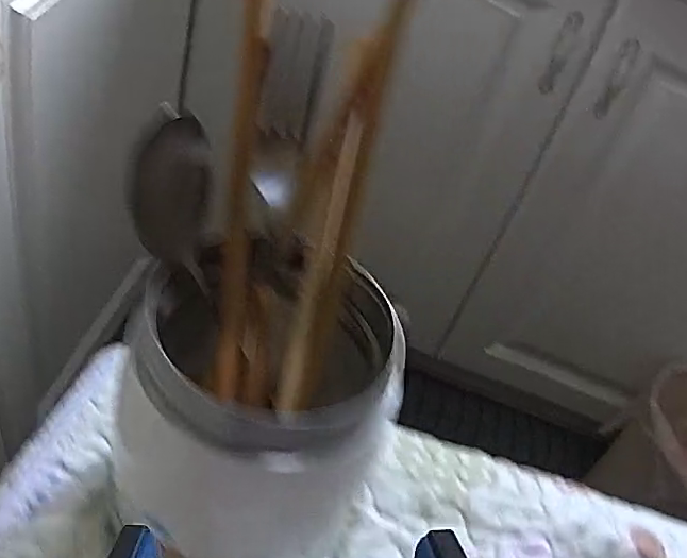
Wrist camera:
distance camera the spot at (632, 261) 0.830 m
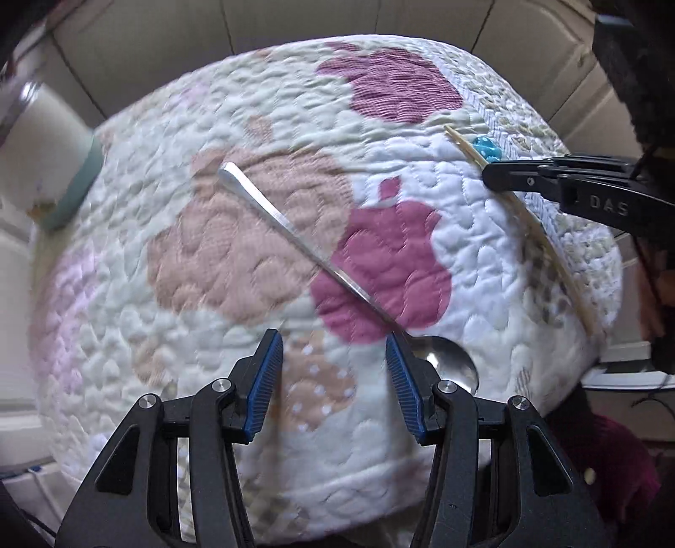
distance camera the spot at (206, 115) 0.156 m
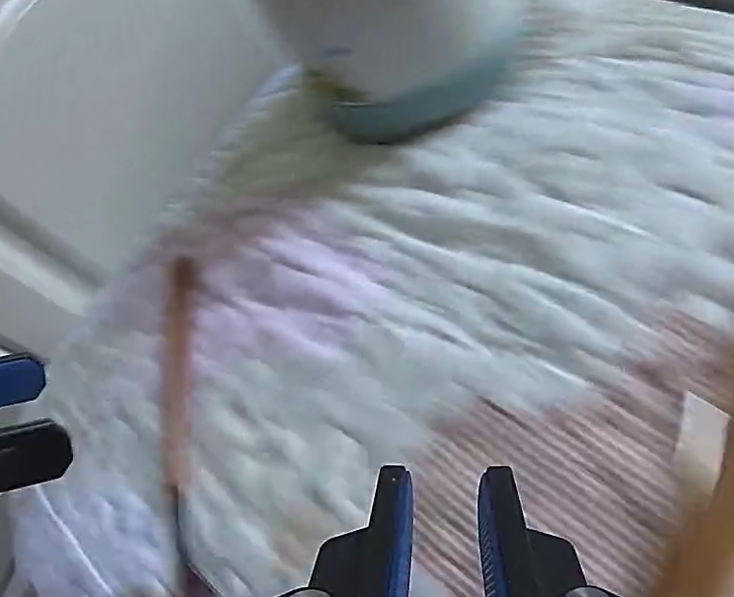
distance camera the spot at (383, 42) 0.202 m
